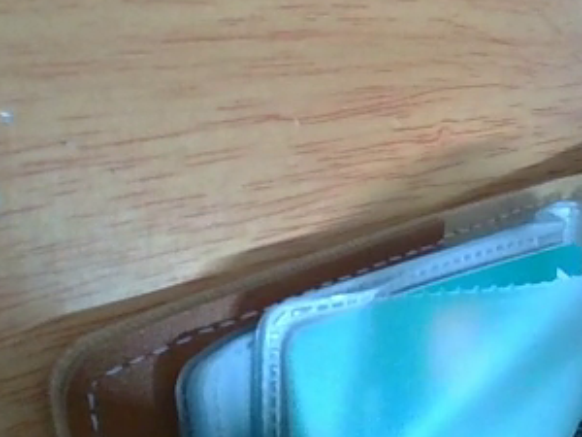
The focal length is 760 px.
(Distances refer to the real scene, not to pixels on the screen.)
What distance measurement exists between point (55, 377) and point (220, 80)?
0.116ft

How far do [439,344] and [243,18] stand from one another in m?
0.05

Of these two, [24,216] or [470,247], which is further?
[470,247]

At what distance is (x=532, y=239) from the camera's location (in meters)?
0.11

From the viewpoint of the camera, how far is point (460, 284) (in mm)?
102

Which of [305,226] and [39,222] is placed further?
[305,226]

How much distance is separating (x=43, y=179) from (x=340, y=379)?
4.1 cm

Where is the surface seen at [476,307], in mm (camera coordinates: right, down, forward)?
(25, 12, 100)

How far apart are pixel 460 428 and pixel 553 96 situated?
0.178 ft

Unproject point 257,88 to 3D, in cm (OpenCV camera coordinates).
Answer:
(-0.4, -1.4, 8.6)

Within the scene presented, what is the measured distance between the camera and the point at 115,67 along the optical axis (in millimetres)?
75

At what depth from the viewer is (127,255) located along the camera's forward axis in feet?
0.26

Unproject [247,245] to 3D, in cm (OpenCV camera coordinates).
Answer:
(-0.5, 0.3, 8.9)

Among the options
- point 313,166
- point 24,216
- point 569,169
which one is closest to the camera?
point 24,216

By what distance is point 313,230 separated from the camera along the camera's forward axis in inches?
3.74

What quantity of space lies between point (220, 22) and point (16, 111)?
0.077 ft

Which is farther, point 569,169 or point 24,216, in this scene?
point 569,169

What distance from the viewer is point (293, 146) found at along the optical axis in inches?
3.57

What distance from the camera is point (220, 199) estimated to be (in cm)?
8.5

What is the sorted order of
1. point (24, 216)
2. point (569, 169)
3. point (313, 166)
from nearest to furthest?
point (24, 216) → point (313, 166) → point (569, 169)

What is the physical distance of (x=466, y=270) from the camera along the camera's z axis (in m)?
0.10

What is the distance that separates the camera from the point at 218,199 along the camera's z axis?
0.279ft

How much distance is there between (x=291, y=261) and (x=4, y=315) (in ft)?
0.12
